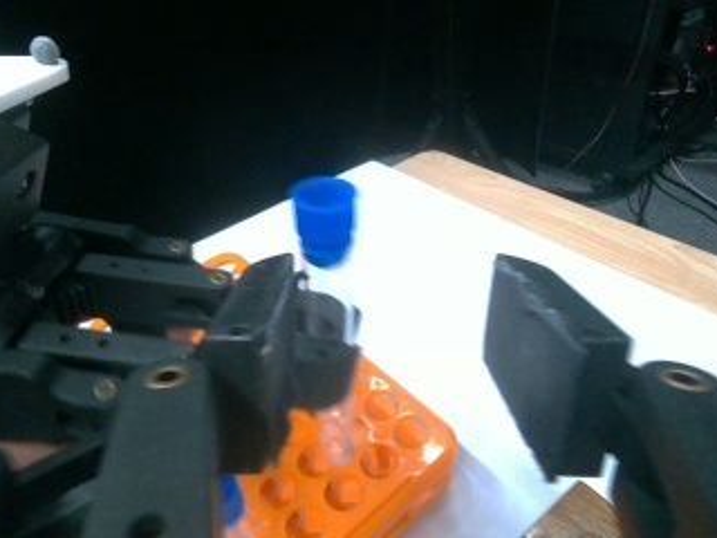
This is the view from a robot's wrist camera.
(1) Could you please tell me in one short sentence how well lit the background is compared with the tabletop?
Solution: The background is very dark, while the white tabletop is brightly lit.
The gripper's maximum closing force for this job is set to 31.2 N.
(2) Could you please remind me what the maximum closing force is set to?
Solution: 31.2 N
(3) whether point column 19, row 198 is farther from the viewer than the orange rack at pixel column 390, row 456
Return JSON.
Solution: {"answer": false}
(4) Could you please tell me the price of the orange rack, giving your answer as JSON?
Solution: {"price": null, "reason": "The price cannot be determined from the photo."}
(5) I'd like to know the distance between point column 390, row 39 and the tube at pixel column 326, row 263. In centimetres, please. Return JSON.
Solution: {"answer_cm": 147.5}
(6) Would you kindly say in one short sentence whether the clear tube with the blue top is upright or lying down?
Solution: It is standing roughly upright.
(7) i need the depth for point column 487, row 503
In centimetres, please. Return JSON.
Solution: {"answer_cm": 26.3}
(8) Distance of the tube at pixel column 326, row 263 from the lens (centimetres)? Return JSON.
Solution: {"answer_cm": 12.5}
